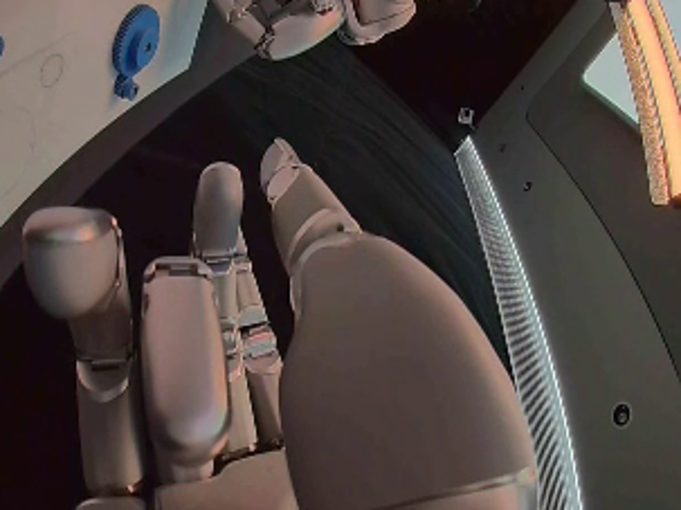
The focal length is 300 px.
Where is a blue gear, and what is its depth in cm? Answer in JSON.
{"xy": [138, 34], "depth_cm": 22.3}
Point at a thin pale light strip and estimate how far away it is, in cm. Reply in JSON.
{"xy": [529, 344], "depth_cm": 138.6}
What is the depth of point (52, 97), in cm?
17.4
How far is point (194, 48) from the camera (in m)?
0.388
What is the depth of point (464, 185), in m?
2.520
